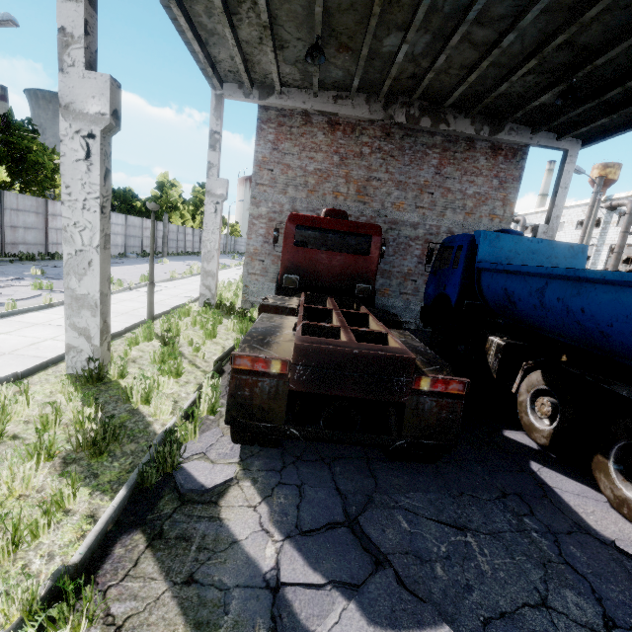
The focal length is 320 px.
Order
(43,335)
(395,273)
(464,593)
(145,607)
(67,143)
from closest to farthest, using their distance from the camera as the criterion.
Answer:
(145,607)
(464,593)
(67,143)
(43,335)
(395,273)

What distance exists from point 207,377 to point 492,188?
1297 cm

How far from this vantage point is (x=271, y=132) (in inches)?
473

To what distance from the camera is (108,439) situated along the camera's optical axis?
152 inches

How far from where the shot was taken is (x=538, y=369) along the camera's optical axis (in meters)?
5.87

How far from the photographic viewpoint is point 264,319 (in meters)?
5.44

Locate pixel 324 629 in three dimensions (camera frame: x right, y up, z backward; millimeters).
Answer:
(62, -2302, -2320)

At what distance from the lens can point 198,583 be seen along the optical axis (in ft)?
8.27

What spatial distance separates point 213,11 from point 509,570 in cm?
1174

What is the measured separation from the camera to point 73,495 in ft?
10.1

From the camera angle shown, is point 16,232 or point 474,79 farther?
point 16,232

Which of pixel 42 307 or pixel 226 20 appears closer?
pixel 226 20

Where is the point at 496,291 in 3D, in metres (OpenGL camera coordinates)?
(4.13, 0.55, -7.25)

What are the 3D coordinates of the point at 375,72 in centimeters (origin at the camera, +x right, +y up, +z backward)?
(187, 764, -991)

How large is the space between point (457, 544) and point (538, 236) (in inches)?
505

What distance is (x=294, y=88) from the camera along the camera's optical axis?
11.1 metres

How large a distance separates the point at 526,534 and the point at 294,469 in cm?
265

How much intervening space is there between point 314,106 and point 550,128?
28.1ft

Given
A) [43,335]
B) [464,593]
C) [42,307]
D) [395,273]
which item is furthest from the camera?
[395,273]

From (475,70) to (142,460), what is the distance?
11.8 meters

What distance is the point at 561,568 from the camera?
10.1 feet

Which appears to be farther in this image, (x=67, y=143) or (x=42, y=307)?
(x=42, y=307)

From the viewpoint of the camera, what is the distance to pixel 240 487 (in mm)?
3561
